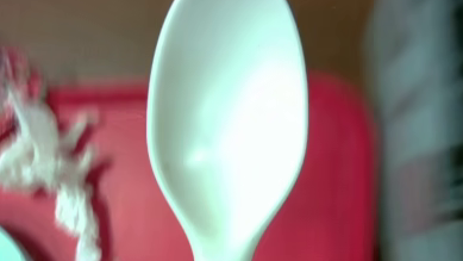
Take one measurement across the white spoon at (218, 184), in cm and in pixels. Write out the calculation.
Physical size: about 3.4 cm
Edges: (160, 184), (293, 184)
Size in the image = 293 - 160 = 133 px
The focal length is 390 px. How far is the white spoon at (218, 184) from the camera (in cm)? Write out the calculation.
Distance = focal length * physical size / size in the image = 390 * 3.4 / 133 = 10.0 cm
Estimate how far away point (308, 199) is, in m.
0.262
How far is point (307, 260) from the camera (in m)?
0.255
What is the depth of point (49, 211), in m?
0.314
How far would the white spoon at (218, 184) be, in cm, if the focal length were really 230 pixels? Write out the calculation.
Distance = focal length * physical size / size in the image = 230 * 3.4 / 133 = 5.9 cm
